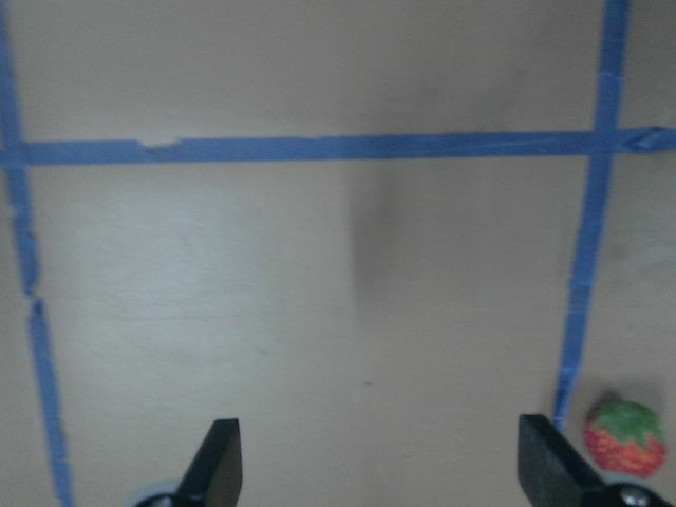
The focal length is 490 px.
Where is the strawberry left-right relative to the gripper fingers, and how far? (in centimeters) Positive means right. 11.2
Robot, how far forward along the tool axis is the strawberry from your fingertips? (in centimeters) 5.2
